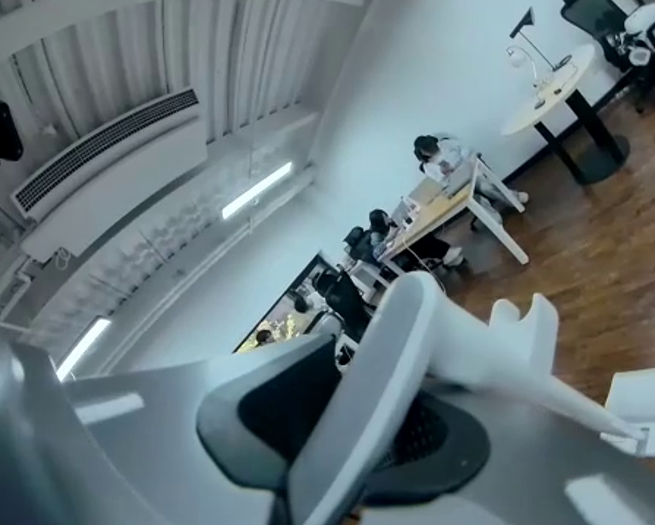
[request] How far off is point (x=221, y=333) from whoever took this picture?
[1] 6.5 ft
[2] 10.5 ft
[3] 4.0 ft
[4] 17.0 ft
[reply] 2
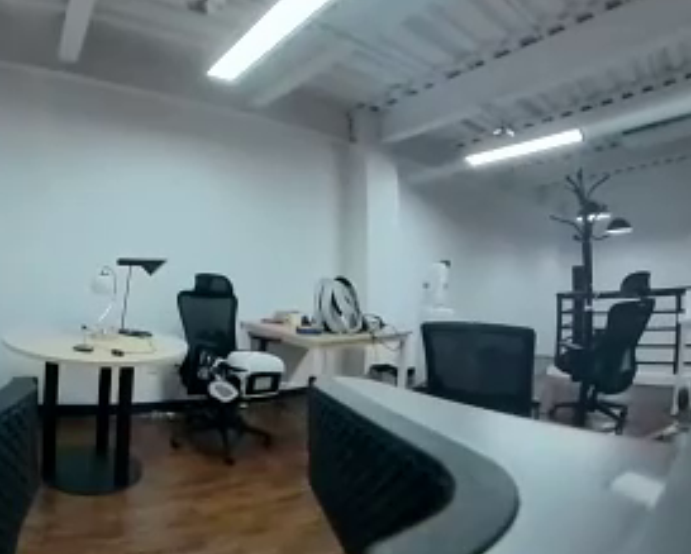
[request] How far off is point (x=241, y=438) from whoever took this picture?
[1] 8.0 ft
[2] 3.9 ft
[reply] 1
